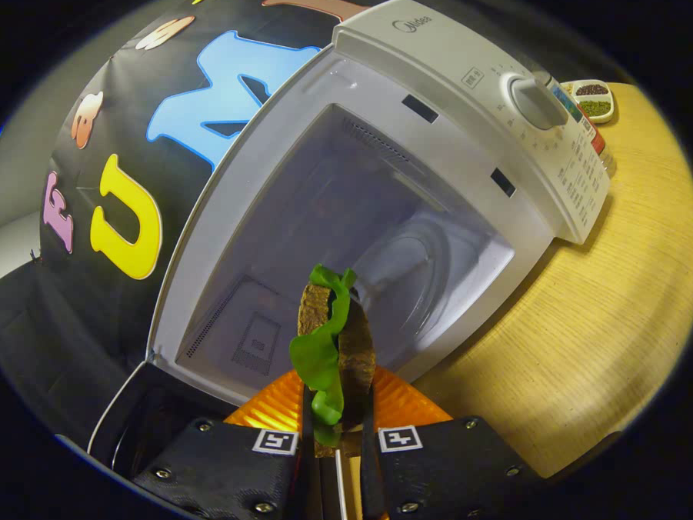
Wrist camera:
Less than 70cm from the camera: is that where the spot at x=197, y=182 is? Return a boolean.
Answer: true
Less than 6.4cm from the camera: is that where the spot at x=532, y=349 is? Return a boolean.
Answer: false
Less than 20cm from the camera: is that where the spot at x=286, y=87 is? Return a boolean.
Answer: true
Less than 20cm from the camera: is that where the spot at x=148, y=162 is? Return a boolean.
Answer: false
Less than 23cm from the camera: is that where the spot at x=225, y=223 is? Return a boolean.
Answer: true
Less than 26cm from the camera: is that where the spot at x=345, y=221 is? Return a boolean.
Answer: false
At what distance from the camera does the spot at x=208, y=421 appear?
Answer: The camera sees the spot at x=208, y=421 at a depth of 6.2cm.
